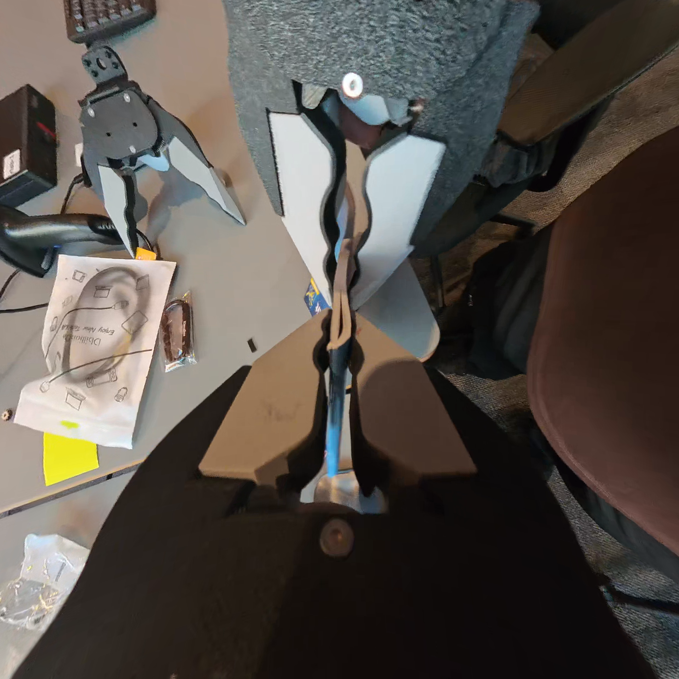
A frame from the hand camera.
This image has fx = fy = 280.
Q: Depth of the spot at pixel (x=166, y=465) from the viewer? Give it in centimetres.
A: 6.5 cm or so.
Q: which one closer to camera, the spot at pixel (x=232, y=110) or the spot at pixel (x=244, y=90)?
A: It's the spot at pixel (x=244, y=90).
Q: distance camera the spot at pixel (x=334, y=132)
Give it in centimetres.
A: Maybe 11.1 cm.
